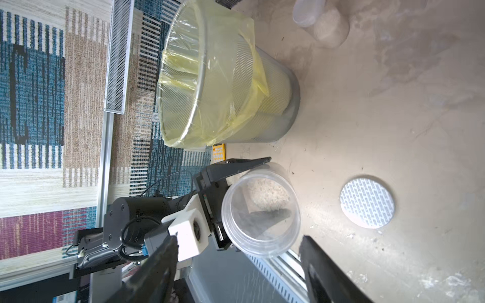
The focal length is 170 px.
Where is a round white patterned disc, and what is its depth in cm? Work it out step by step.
Location: (368, 202)
Edges: (352, 222), (381, 184)
Size in pixels = sqrt((381 - 352)**2 + (222 - 184)**2) = 48 px
Real size ~ 8.5 cm
Depth = focal length * real size / size in pixels = 170 * 8.5 / 48 = 30.1 cm
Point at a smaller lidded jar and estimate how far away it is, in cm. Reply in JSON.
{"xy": [327, 28], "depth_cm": 32.3}
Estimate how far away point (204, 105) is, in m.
0.27
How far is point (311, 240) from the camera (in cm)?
8.7
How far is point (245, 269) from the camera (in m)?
0.57
